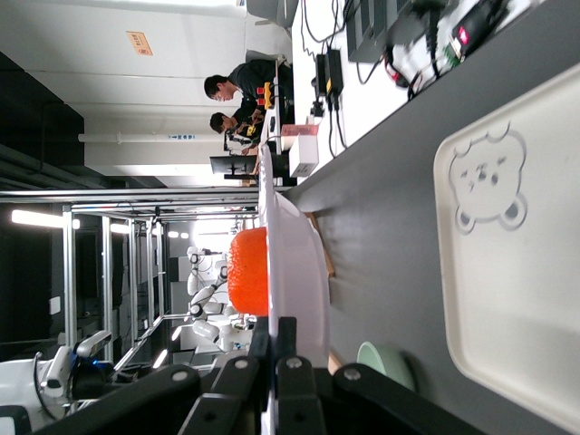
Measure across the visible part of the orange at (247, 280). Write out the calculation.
Actual size ≈ 5.4 cm
Edges: (247, 229), (247, 313)
Size in pixels = 313 - 229 = 84 px
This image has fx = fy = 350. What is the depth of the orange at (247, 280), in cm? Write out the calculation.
Distance from the camera = focal length × actual size / size in pixels = 350 × 5.4 / 84 = 22.5 cm
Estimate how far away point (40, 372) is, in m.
0.712
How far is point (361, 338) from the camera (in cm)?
74.3
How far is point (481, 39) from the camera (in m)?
0.368
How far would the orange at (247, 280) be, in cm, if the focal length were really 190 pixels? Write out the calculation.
Distance from the camera = focal length × actual size / size in pixels = 190 × 5.4 / 84 = 12.2 cm
